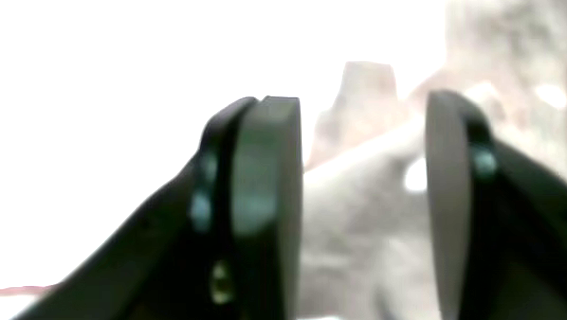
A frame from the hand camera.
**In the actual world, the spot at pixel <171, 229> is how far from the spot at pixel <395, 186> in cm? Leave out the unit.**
11.4

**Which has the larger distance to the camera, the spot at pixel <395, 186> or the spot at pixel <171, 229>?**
spot at pixel <395, 186>

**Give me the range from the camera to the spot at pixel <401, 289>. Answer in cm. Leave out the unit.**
18.7

